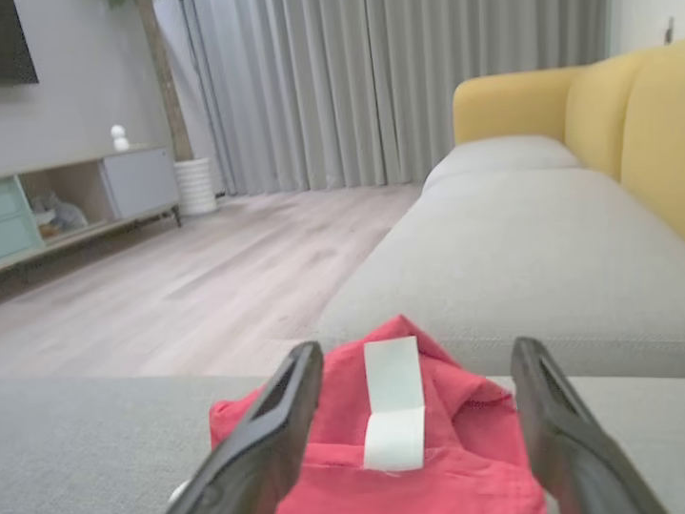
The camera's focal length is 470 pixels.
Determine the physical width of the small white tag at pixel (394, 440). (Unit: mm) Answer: Something like 25 mm.
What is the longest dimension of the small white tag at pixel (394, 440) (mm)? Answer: Roughly 59 mm.
